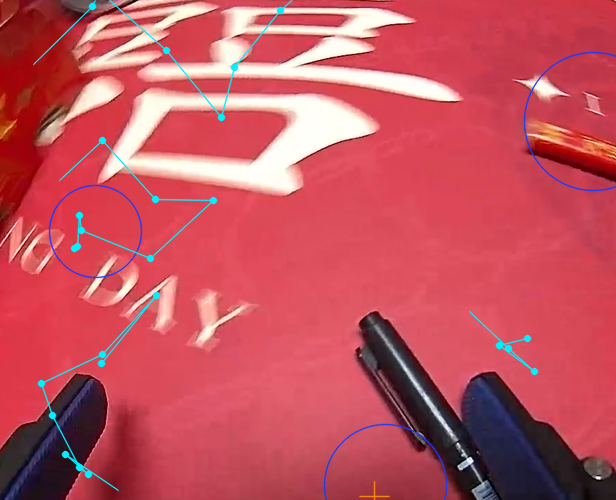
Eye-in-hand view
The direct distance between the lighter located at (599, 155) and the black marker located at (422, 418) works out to 140 millimetres.
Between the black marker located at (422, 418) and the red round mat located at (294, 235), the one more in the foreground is the black marker.
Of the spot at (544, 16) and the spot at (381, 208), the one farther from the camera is the spot at (544, 16).
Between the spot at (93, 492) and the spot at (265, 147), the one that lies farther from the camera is the spot at (265, 147).
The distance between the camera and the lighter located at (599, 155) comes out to 153 millimetres.
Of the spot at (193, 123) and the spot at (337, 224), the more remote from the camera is the spot at (193, 123).
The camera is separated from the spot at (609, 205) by 147 millimetres.
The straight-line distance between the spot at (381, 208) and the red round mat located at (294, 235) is 34 millimetres.
